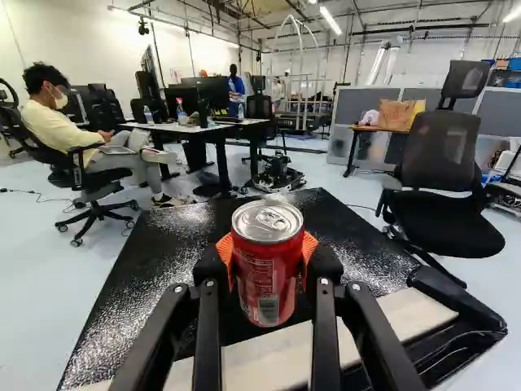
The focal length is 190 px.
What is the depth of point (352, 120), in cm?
296.6
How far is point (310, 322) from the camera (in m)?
0.22
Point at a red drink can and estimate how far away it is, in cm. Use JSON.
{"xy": [266, 226], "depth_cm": 14.1}
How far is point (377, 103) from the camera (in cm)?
270.8
